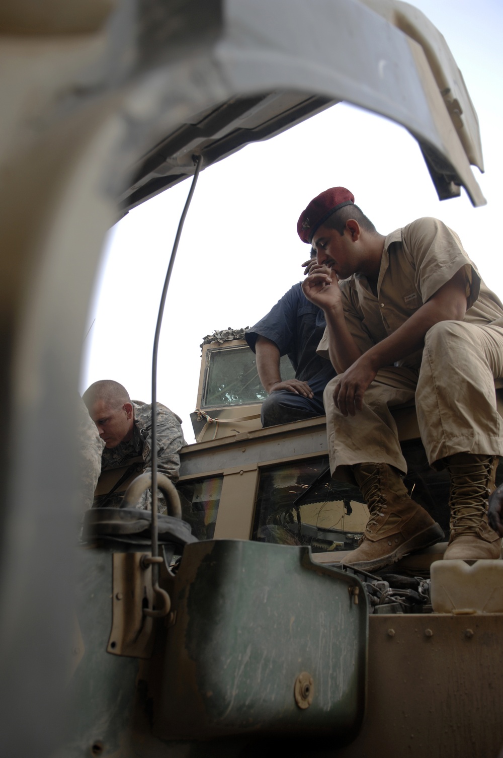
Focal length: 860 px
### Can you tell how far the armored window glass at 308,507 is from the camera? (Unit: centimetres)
About 272.9 cm.

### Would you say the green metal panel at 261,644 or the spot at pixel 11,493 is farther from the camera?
The green metal panel at 261,644.

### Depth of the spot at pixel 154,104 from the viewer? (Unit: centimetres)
About 112.9 cm.

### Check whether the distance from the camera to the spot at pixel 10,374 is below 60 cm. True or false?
False.

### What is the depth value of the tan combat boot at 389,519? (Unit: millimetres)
About 2378 mm.

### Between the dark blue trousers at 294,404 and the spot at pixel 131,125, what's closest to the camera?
The spot at pixel 131,125.

